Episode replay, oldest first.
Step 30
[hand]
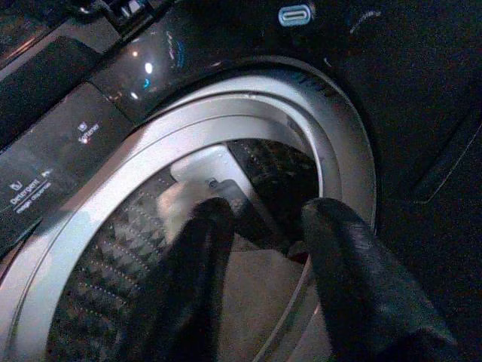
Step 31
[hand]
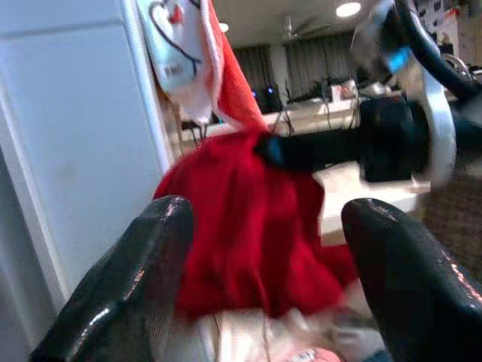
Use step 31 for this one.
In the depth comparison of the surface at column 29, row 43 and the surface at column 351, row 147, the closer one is the surface at column 351, row 147.
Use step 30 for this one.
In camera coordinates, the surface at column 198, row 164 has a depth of 0.548 m.
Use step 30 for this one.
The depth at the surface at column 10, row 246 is 0.352 m.
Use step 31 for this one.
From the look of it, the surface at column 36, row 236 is 0.294 m from the camera.
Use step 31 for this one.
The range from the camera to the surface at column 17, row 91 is 0.278 m.
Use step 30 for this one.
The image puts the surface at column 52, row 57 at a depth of 0.295 m.
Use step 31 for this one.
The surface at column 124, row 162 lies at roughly 0.306 m from the camera.
